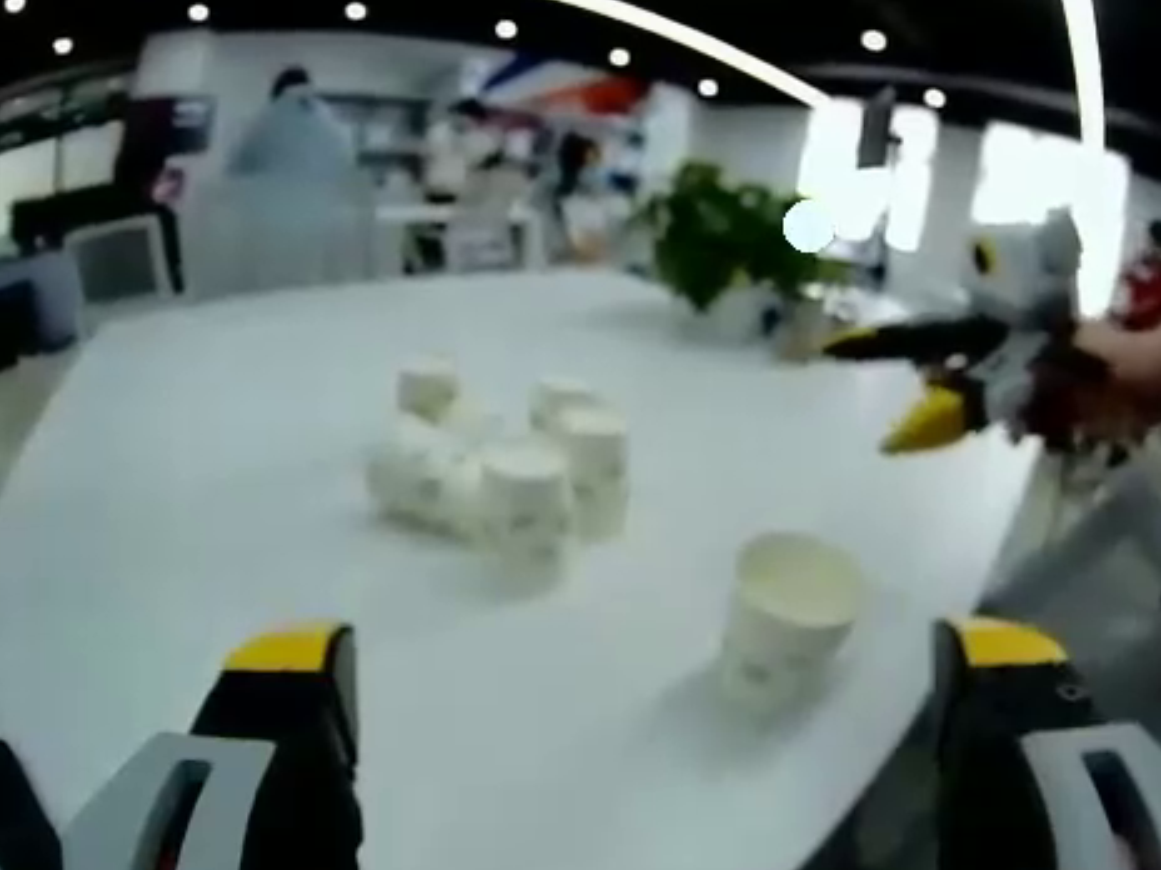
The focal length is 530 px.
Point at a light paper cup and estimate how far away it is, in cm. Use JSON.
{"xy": [589, 431], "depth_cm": 35.1}
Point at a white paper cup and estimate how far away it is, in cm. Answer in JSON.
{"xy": [801, 588], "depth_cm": 23.3}
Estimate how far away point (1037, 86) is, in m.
2.917
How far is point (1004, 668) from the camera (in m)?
0.074
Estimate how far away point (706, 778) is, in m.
0.207
